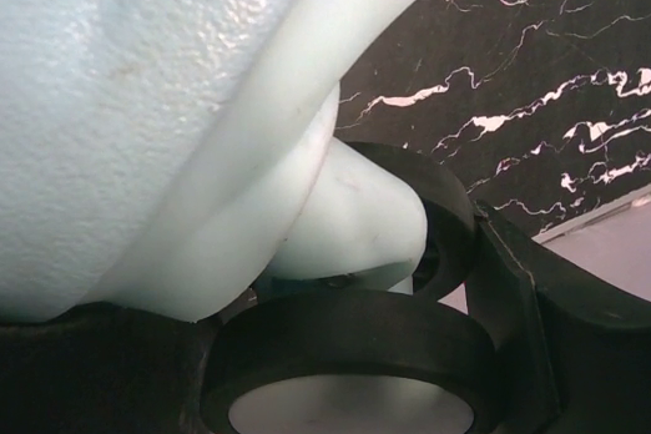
Let me know the depth of the wheel seen at x=344, y=364. Use centimeters. Close to 8.7 cm.
